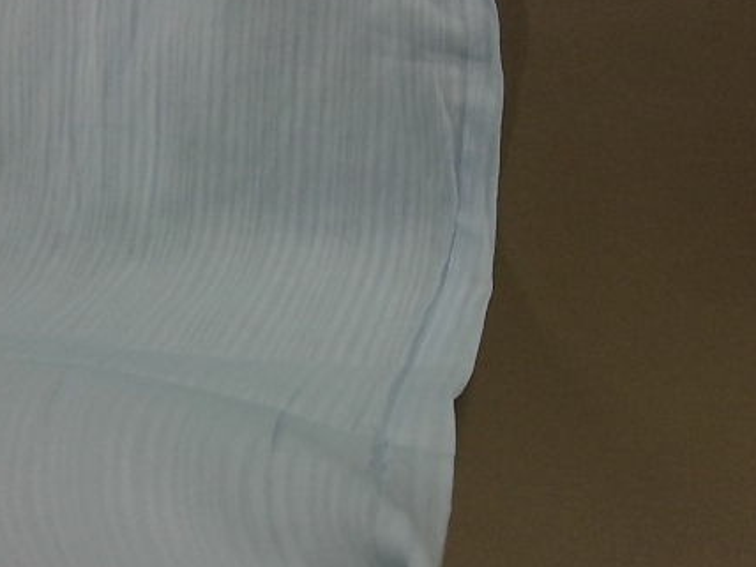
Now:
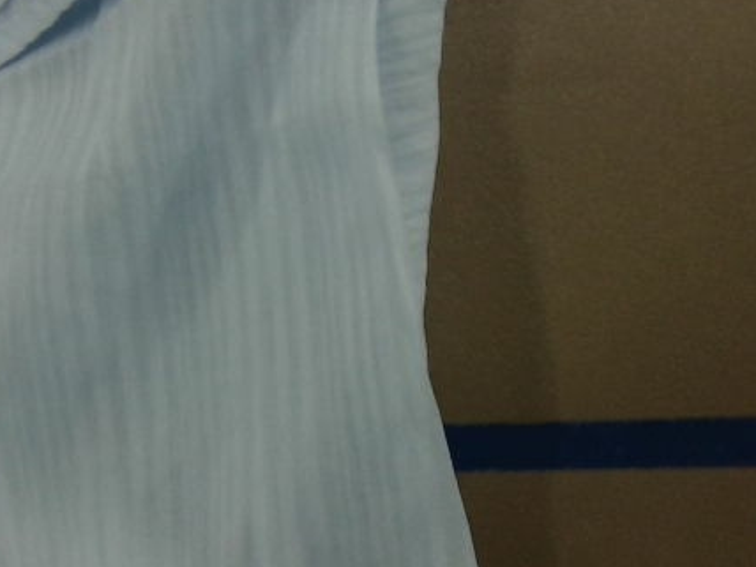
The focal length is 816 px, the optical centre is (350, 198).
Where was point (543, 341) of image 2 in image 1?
out of view
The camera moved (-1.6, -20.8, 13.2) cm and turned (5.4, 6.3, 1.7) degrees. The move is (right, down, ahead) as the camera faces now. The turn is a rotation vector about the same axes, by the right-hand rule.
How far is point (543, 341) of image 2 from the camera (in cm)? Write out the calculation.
Same point in image 1: out of view, so can't triangulate
Depth: about 16.7 cm
